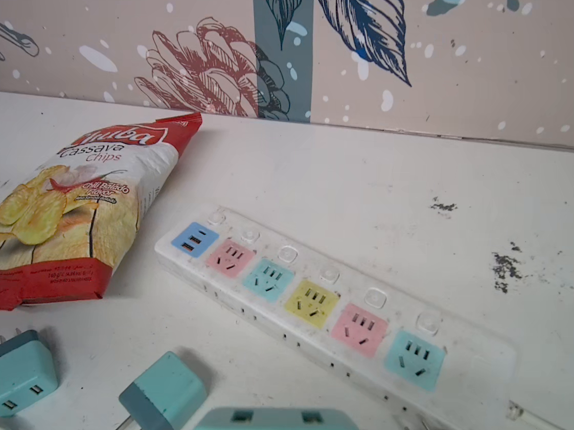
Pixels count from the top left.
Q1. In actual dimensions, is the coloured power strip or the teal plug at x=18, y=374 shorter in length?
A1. the teal plug

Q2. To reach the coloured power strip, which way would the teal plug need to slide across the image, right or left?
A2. right

